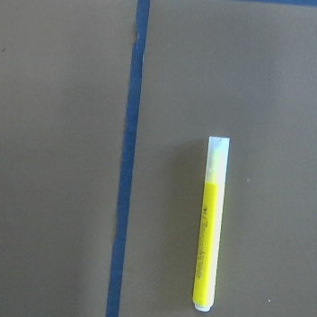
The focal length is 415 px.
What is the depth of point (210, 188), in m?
0.315
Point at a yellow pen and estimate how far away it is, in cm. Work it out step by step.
Position in the image: (207, 223)
Endpoints: (202, 312), (219, 137)
Span in the image = √((219 - 202)² + (312 - 137)²) = 176 px
Physical span ≈ 13.4 cm
Distance = focal length × physical span / span in the image = 415 × 13.4 / 176 = 31.6 cm
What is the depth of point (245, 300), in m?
0.325
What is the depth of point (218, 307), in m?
0.326
